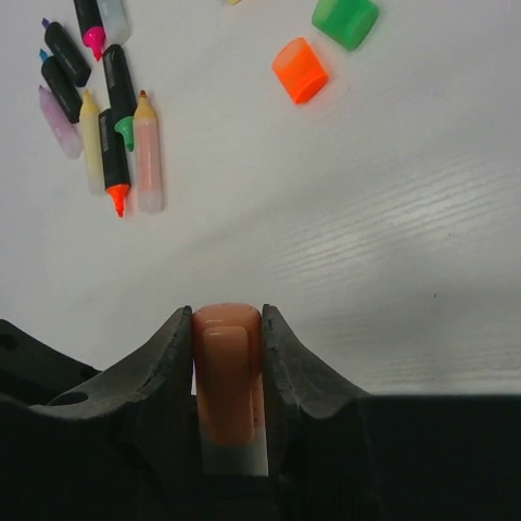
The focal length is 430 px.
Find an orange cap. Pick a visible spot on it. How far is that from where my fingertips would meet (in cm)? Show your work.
Where the fingertips would meet: pixel (228, 319), depth ≈ 14.9 cm
Orange cap: pixel (299, 70), depth ≈ 25.8 cm
Forward = object depth - fingertip depth = 25.8 - 14.9 = 10.9 cm
Right of the fingertips ≈ 3.8 cm
Down from the fingertips ≈ -13.6 cm
Distance = √(forward² + right² + down²) = √(10.9² + 3.8² + (-13.6)²) = 17.8 cm
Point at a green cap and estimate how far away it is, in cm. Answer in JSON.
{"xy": [346, 21], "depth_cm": 23.6}
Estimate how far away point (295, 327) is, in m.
0.289
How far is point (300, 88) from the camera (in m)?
0.259
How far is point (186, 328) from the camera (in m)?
0.124
